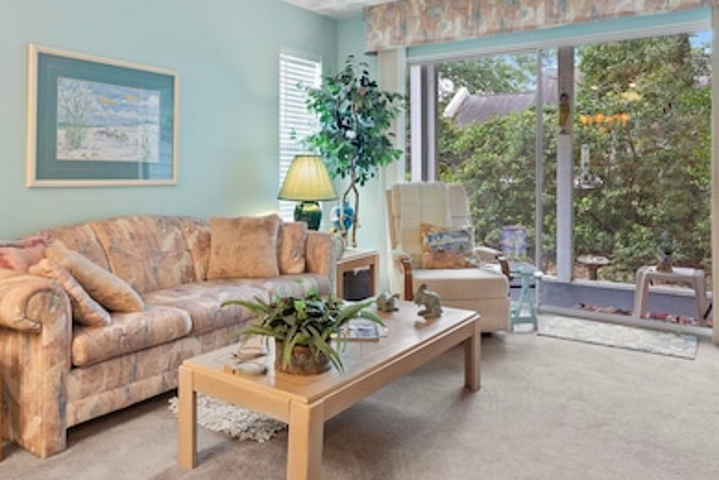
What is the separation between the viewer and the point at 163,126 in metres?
3.98

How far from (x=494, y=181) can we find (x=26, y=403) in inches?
159

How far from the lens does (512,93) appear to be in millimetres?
5097

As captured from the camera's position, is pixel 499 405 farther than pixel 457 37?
No

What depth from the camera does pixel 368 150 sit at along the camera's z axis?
493 cm

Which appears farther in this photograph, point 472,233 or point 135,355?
point 472,233

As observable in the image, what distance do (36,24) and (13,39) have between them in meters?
0.17

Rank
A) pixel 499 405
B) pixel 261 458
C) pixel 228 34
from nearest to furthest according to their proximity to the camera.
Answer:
pixel 261 458 < pixel 499 405 < pixel 228 34

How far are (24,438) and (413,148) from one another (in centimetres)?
409

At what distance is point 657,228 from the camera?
4.62 metres

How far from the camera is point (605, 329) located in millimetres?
4547

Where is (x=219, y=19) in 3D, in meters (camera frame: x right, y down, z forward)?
(-1.08, -1.70, 4.37)

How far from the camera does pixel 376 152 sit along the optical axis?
4.95m

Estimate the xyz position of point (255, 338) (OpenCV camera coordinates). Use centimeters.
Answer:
(-47, 44, 262)

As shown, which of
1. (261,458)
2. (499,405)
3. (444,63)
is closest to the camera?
(261,458)

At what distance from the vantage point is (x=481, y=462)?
2.45m

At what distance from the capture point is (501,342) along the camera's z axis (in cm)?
419

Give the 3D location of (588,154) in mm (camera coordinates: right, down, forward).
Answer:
(1825, -698, 4792)

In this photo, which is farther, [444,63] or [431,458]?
[444,63]

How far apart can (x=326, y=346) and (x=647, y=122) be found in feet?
11.7

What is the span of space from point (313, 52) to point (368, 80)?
663 mm

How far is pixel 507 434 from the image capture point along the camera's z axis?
272cm

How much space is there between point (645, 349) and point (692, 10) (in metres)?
2.37
